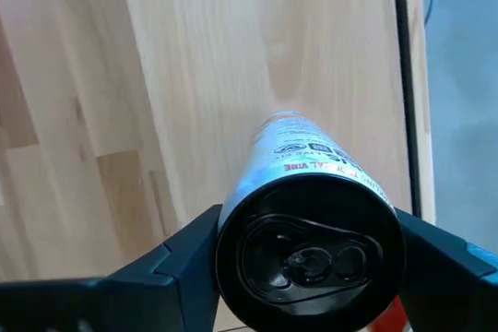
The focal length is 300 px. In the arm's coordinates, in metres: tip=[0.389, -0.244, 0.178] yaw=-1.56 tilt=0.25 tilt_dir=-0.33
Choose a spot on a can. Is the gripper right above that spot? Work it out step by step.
Can: pixel (310, 256)
Spot straight below the gripper: (311, 217)
Error right in the image ≈ -0.005 m
Error up in the image ≈ -0.004 m
Image right, in the arm's axes = (cos(yaw), sin(yaw)) = (cos(-1.56), sin(-1.56)) = (0.011, -1.000)
Image up, in the arm's axes = (-sin(yaw), cos(yaw)) = (1.000, 0.011)
Move = error right × image right + error up × image up = -0.005 × (0.011, -1.000) + (-0.004) × (1.000, 0.011) = (-0.004, 0.005) m
Goal = tip + move = (0.389, -0.244) + (-0.004, 0.005) = (0.385, -0.239) m
Distance to move = √((-0.004)² + 0.005²) = 0.006 m
Lined up (within 0.02 m)? 0.006 < 0.02, so yes
